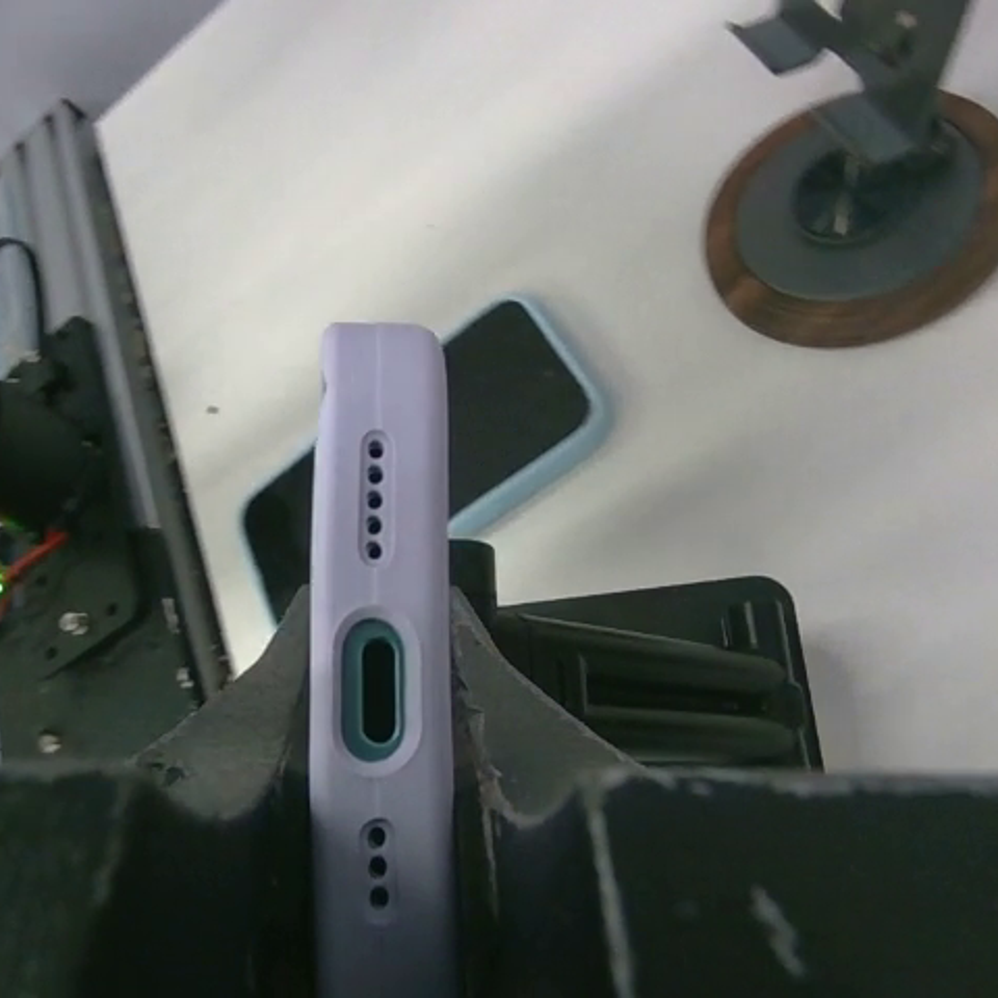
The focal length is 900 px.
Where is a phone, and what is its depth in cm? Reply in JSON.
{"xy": [379, 524], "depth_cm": 8.9}
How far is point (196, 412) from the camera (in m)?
0.428
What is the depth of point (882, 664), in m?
0.243
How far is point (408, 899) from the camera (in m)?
0.074
